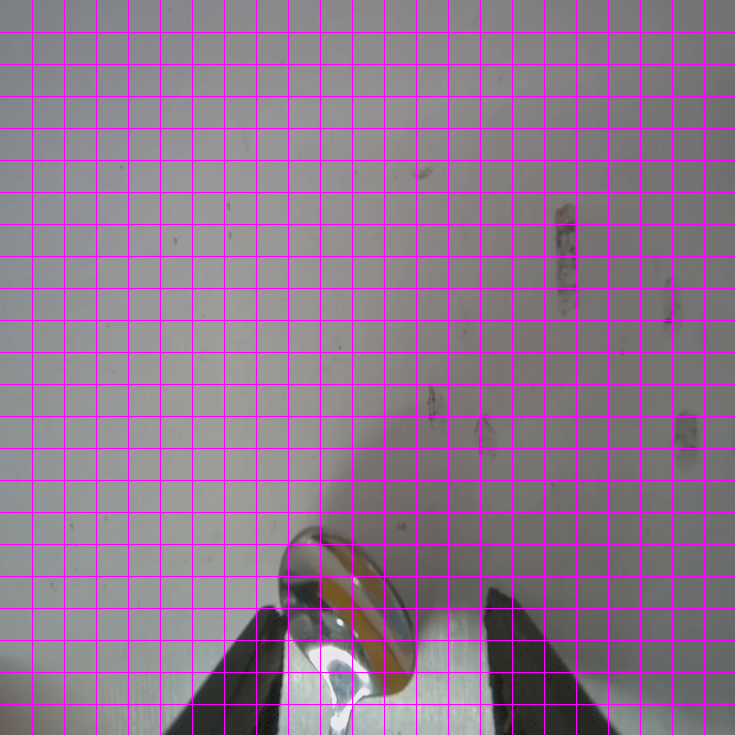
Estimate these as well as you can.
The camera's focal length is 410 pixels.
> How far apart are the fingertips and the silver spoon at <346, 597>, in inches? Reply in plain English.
My estimate: 0.3 in.
